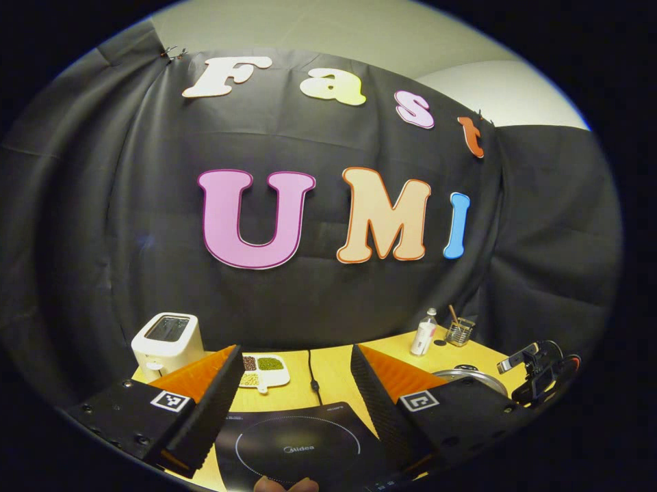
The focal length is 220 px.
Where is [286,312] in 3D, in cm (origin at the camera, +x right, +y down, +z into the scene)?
(-11.8, 22.0, 59.6)

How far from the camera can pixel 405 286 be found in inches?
28.63

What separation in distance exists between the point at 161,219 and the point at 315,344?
2.086 ft

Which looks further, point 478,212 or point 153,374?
point 478,212

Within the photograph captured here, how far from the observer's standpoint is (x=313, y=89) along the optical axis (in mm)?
538

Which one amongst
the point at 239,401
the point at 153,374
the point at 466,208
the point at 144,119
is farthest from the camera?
the point at 466,208

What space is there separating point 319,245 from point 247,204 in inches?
9.10

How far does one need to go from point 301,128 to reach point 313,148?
0.081 metres

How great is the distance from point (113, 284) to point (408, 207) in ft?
3.135

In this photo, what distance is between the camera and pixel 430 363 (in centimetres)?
54.3

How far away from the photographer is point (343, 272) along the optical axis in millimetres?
633

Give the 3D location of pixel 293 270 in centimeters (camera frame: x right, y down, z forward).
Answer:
(-9.5, 7.5, 58.2)

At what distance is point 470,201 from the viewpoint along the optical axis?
0.793 meters

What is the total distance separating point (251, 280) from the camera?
551mm

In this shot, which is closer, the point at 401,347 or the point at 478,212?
the point at 401,347

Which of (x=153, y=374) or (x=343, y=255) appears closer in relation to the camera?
(x=153, y=374)

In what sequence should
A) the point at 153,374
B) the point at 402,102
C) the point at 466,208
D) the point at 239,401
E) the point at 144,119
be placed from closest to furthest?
the point at 153,374 → the point at 239,401 → the point at 144,119 → the point at 402,102 → the point at 466,208

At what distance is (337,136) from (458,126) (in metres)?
0.674

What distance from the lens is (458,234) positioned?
0.771 m

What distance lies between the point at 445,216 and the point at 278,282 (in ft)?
2.147

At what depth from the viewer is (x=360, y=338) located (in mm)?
706

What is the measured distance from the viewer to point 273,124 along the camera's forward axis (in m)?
0.518

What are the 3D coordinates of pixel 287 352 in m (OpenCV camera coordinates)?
(-0.117, 0.370, 0.587)
